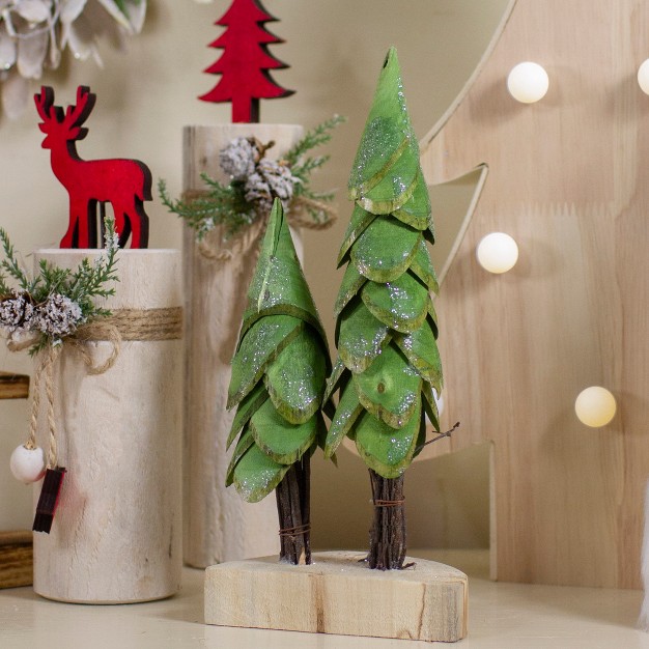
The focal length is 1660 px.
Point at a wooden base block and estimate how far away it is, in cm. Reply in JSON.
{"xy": [340, 597], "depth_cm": 78.9}
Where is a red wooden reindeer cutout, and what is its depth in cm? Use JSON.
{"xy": [92, 175], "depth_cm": 87.8}
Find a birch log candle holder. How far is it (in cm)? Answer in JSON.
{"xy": [212, 363], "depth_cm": 94.6}
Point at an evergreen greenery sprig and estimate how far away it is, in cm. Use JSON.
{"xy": [255, 184], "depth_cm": 90.7}
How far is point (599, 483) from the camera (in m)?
0.885
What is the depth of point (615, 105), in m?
0.879
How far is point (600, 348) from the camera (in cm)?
88.4
